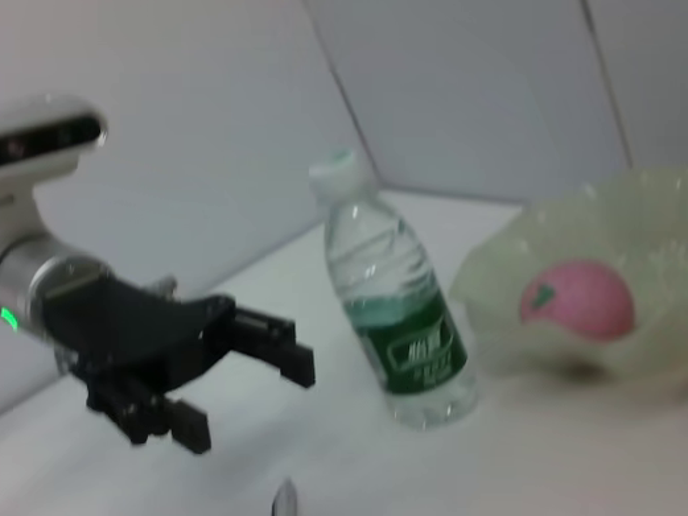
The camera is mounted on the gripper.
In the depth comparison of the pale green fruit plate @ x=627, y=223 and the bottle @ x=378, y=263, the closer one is the bottle.
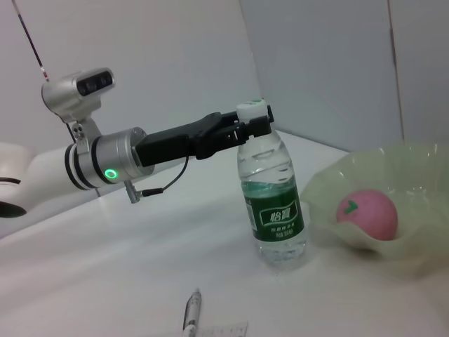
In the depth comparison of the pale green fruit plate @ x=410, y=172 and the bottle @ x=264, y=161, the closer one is the bottle.
